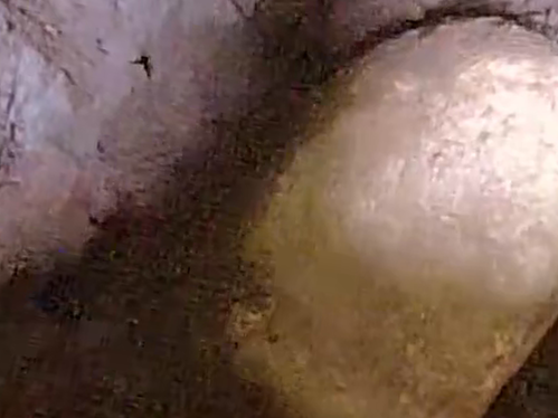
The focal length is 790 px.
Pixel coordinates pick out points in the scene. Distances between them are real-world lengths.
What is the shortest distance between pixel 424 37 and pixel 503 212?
13.5 centimetres

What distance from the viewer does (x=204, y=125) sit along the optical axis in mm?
516

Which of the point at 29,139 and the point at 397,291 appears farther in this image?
the point at 397,291

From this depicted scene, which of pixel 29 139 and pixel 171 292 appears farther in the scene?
pixel 171 292

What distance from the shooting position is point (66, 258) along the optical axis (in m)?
0.497

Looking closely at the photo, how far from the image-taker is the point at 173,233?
53.5cm

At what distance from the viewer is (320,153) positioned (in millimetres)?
519

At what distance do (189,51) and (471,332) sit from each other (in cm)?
24.6

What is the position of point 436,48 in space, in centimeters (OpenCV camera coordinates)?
(10.4, -10.5, 51.2)

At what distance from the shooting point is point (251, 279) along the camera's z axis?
22.06 inches

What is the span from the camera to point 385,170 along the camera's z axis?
0.497 metres

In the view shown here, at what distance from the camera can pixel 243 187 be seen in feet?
1.783

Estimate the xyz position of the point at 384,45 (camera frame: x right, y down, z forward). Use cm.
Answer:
(7.1, -11.1, 53.0)

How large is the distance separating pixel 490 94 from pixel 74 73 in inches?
9.75

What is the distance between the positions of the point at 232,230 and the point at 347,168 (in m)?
0.096

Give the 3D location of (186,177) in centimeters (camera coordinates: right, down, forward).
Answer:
(-6.1, -2.1, 52.6)

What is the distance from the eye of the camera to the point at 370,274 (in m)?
0.504

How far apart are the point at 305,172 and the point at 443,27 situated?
135 millimetres

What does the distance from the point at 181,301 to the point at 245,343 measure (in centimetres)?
5.6

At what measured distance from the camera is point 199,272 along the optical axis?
55.0 cm
